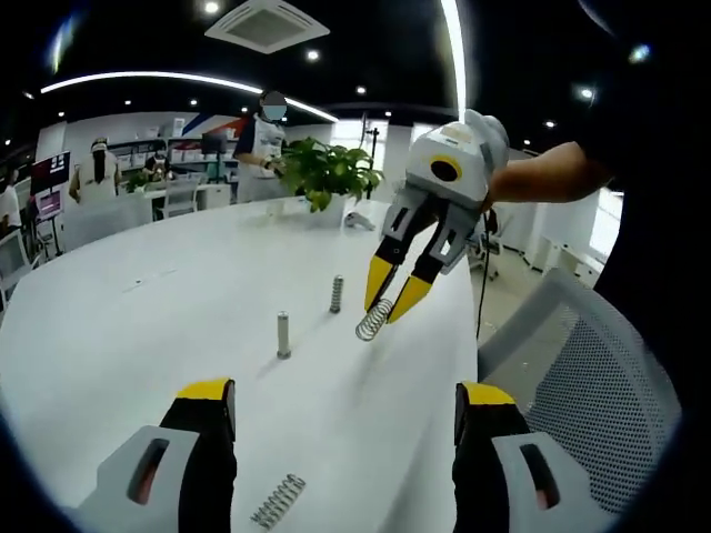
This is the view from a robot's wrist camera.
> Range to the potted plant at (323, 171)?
29.3 in
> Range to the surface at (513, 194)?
9.3 in
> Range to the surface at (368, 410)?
7.9 in
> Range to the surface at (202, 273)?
15.9 in
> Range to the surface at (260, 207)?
46.1 in
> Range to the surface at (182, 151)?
134.2 in
